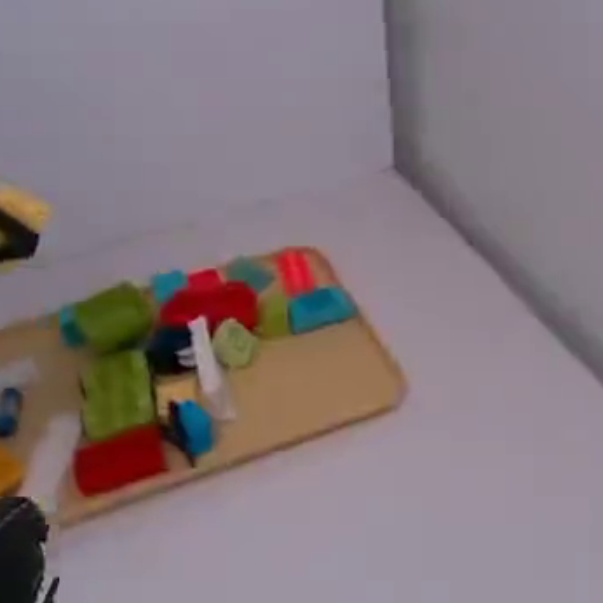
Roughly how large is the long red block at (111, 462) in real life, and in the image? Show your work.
True size: about 6.7 cm
Opposite edges: (74, 475), (162, 447)
Apparent size = sqrt((162 - 74)^2 + (475 - 447)^2) = 92 px
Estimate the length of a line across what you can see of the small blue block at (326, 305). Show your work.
True size: about 5.9 cm
Opposite edges: (290, 316), (348, 299)
Apparent size = sqrt((348 - 290)^2 + (316 - 299)^2) = 60 px
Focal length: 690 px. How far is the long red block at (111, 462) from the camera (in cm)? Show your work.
Distance = focal length * true size / apparent size = 690 * 6.7 / 92 = 50.2 cm
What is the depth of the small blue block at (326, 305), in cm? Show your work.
Distance = focal length * true size / apparent size = 690 * 5.9 / 60 = 67.9 cm
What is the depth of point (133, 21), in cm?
70.5
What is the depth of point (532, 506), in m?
0.49
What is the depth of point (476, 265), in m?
0.73
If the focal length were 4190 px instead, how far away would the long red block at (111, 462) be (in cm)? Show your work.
Distance = focal length * true size / apparent size = 4190 * 6.7 / 92 = 305.1 cm
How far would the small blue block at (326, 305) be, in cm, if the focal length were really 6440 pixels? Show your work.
Distance = focal length * true size / apparent size = 6440 * 5.9 / 60 = 633.3 cm
